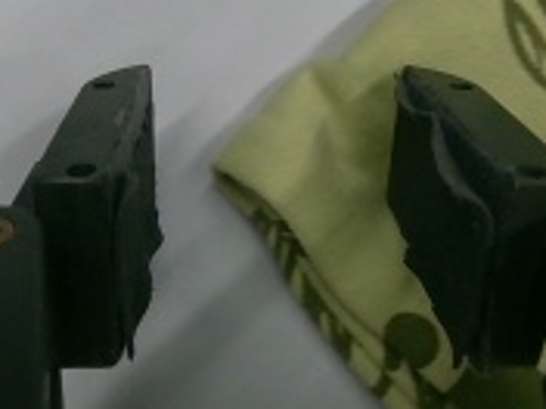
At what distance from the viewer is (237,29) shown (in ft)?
0.376

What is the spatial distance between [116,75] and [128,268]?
36 millimetres

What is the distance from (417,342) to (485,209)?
0.087 feet

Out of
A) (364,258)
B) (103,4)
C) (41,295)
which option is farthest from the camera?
(103,4)

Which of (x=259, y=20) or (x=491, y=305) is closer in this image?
(x=491, y=305)

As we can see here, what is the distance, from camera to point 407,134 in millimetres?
87

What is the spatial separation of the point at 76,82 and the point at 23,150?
14mm

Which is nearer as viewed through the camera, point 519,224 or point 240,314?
point 519,224

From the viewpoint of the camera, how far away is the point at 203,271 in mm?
104

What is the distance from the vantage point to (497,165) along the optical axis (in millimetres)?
72

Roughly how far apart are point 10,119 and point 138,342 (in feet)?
0.135

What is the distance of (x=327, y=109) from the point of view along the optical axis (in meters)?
0.094

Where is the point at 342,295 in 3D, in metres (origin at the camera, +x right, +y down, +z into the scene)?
(0.009, 0.012, 0.090)

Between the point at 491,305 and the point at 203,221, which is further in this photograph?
the point at 203,221

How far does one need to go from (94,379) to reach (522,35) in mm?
81

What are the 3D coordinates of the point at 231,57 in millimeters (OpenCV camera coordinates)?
(-7, -25, 113)

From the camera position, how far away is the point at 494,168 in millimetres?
72

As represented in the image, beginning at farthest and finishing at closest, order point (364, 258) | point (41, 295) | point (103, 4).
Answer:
point (103, 4), point (364, 258), point (41, 295)

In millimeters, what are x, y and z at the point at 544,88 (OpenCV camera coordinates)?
(40, -17, 100)

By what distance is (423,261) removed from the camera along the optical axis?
0.278ft

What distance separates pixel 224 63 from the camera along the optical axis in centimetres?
11.2

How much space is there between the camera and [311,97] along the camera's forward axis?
9.5 cm
